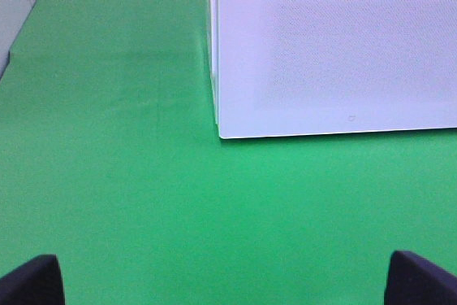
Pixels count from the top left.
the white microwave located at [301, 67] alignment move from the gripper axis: Right: 9.4 cm, up: 2.6 cm
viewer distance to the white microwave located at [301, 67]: 47.3 cm
